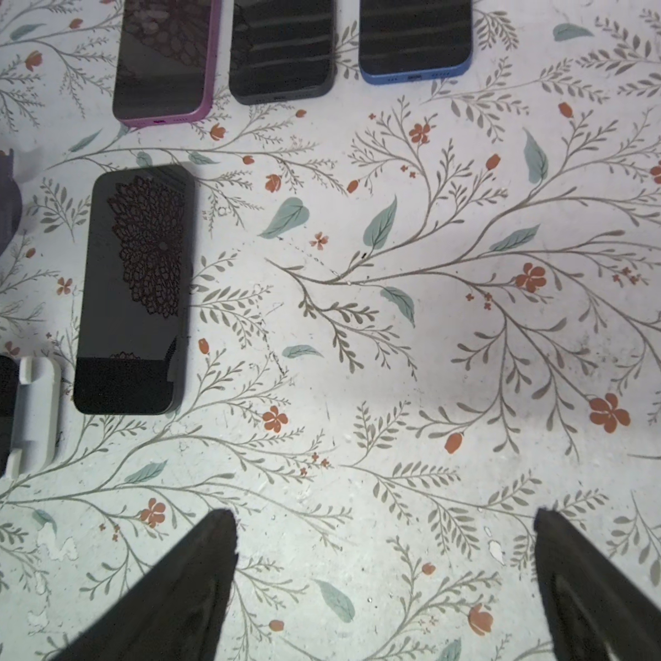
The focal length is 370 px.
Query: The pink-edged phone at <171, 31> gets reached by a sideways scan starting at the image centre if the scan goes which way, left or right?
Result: left
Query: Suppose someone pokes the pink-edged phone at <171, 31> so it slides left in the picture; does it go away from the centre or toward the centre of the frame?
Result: away from the centre
